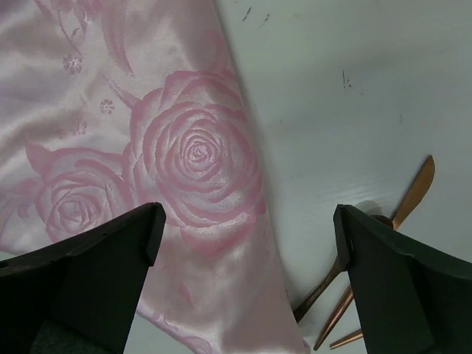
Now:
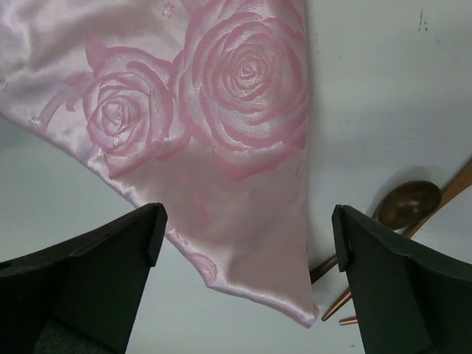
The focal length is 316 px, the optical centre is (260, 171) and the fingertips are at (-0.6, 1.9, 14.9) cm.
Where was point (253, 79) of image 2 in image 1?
[205, 161]
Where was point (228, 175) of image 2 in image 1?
[201, 252]
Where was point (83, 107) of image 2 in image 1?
[37, 211]
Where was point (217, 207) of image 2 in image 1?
[198, 286]
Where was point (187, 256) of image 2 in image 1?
[180, 340]
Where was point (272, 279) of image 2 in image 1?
[263, 337]
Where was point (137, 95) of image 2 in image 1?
[93, 190]
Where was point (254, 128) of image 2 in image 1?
[216, 204]
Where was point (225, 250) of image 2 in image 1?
[215, 326]
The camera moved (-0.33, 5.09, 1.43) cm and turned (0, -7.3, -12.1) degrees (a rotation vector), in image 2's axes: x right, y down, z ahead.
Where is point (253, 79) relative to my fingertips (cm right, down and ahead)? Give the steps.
Same point in image 1: (205, 161)
Lens distortion: small
Corrected for the turn = (205, 161) rotated by (0, 7.3, 12.1) degrees = (249, 154)
Disparity in y = 154 - 79 = 75 px
Pixels from centre = 154 - 171 = -17 px
Depth = (focal length · move down - pixels from centre · move ahead) / disparity = (316 · 5.09 - (-17) · 1.43) / 75 = (1608.44 - (-24.31)) / 75 = 1632.75 / 75 = 21.8 cm
Right of the camera = (x - centre x) · depth / focal length = (253 - 260) · 21.8 / 316 = -0.5 cm
Down from the camera = (y - centre y) · depth / focal length = (79 - 171) · 21.8 / 316 = -6.3 cm
From the fingertips = (right, down, depth) - fingertips = (-0.5, -6.3, 21.8) - (-0.6, 1.9, 14.9) = (0.1, -8.2, 6.9) cm
Between the fingers? no
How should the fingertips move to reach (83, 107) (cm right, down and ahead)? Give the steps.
Same point in image 1: (37, 211)
Lens distortion: small
Corrected for the turn = (37, 211) rotated by (0, 7.3, 12.1) degrees = (89, 168)
Disparity in y = 168 - 107 = 61 px
Pixels from centre = 168 - 171 = -3 px
Depth = (focal length · move down - pixels from centre · move ahead) / disparity = (316 · 5.09 - (-3) · 1.43) / 61 = (1608.44 - (-4.29)) / 61 = 1612.73 / 61 = 26.4 cm
Right of the camera ≈ -15.0 cm
Down from the camera ≈ -5.4 cm
From the fingertips = (right, down, depth) - fingertips = (-15.0, -5.4, 26.4) - (-0.6, 1.9, 14.9) = (-14.4, -7.3, 11.5) cm
Between the fingers? no
